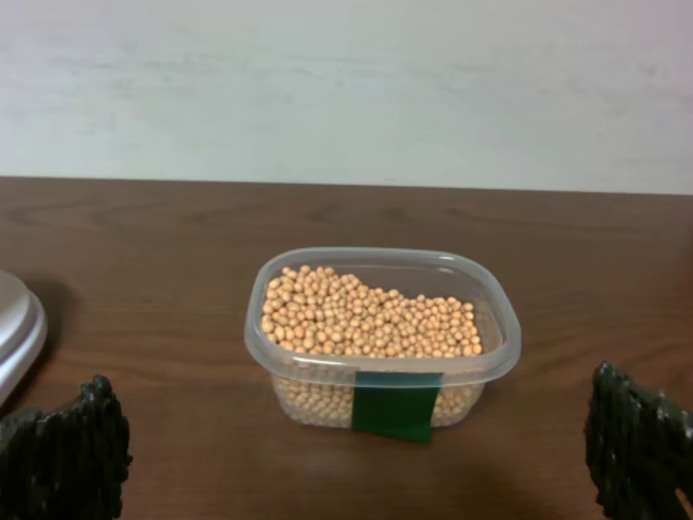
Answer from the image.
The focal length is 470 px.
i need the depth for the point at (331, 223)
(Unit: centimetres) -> Its depth is about 52.8 cm.
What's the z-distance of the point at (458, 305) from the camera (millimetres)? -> Roughly 324 mm from the viewpoint.
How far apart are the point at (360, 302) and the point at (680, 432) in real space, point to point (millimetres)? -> ~244 mm
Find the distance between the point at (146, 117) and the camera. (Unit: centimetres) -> The point at (146, 117) sits about 56.2 cm away.
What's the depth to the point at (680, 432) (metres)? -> Roughly 0.068 m from the viewpoint.
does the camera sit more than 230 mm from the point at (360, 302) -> yes
